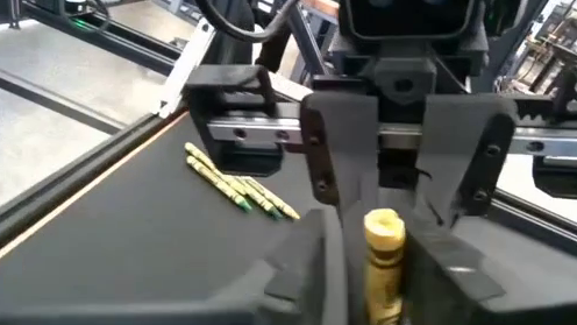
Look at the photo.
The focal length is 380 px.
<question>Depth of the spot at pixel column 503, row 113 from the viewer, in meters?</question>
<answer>0.115</answer>
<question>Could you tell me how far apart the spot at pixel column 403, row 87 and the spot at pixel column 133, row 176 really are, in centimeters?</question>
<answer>31.1</answer>
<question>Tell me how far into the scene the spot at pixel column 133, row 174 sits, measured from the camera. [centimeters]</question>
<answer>37.9</answer>
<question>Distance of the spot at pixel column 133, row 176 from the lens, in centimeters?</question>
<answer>37.6</answer>
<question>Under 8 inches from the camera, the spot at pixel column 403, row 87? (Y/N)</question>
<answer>Y</answer>
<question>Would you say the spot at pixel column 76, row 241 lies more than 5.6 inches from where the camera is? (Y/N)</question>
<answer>Y</answer>
